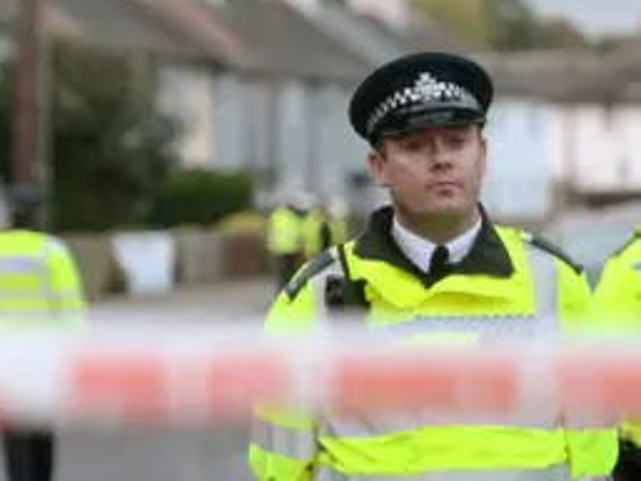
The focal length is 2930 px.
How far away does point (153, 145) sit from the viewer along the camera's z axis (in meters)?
52.4

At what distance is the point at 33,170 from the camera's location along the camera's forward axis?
33651 mm

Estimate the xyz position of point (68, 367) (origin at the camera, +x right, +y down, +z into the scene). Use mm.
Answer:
(-390, 197, 4522)

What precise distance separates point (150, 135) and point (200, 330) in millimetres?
47756

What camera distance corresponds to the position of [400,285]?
4983 mm

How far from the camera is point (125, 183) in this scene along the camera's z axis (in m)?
52.3

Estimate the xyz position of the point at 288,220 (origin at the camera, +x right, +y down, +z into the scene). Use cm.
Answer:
(-43, -26, 3867)

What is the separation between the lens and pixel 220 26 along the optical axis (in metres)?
78.5

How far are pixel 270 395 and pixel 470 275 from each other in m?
0.45

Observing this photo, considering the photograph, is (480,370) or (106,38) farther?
(106,38)

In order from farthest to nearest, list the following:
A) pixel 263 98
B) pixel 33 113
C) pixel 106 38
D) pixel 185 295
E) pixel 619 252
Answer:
pixel 263 98 → pixel 106 38 → pixel 185 295 → pixel 33 113 → pixel 619 252

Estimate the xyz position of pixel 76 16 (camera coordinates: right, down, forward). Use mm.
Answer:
(-5646, -5185, 67635)

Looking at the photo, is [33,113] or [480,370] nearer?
[480,370]

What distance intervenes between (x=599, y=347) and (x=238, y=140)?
72.2 m

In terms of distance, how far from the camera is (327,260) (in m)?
5.12

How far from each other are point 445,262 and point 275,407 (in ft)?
1.30

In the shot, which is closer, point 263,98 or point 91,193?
point 91,193

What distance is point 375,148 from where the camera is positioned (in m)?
5.22

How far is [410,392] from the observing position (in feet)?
15.5

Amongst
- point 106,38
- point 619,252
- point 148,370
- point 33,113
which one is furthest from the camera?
point 106,38

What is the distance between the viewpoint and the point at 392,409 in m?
4.84

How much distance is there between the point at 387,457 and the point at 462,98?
67 cm

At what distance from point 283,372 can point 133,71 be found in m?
47.5
